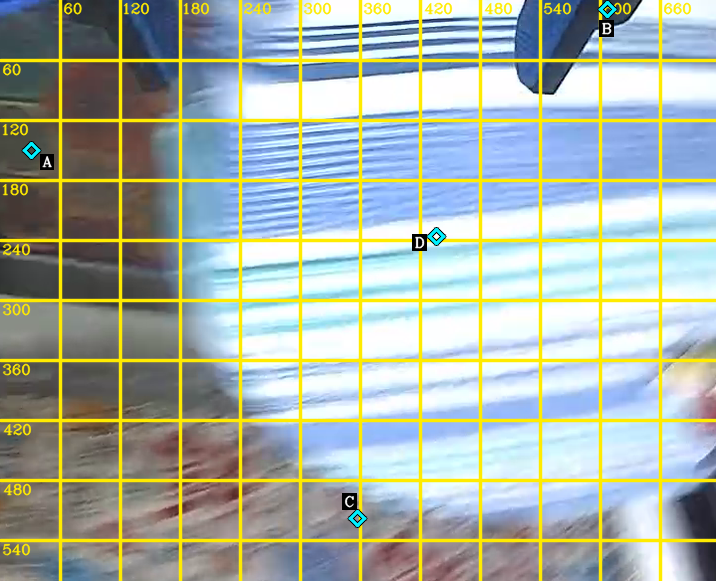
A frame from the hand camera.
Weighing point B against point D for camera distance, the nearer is point B.
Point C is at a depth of 66cm.
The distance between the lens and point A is 69cm.
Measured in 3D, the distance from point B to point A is 77cm.
